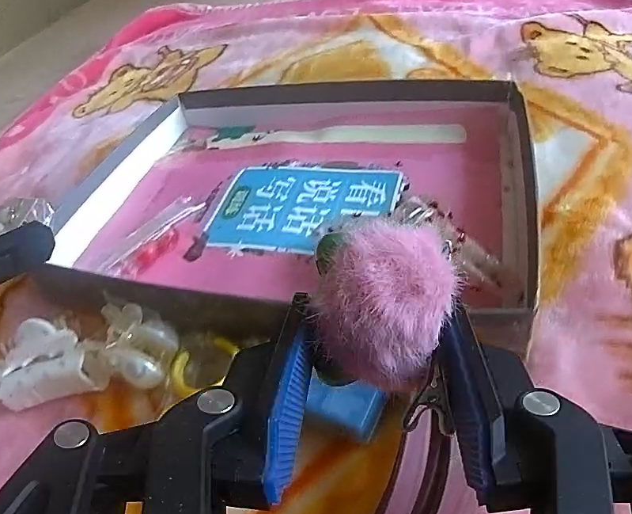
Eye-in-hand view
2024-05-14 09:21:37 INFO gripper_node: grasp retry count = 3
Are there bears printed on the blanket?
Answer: Yes, there are bears printed on the blanket.
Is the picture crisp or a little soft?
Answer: The picture is a little soft, with fine details slightly blurred.
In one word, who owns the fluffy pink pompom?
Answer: Unknown
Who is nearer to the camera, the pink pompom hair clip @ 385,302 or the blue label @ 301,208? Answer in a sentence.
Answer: It's the pink pompom hair clip.
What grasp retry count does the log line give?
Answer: 3 retries
